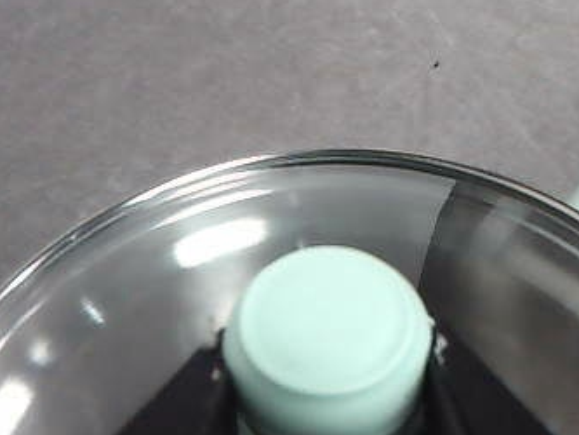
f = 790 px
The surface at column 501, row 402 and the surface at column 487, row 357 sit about 8.0 centimeters from each other.
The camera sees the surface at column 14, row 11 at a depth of 51.9 centimeters.
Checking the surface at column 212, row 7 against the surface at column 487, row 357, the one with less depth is the surface at column 487, row 357.
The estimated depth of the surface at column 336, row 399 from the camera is 10.5 centimeters.
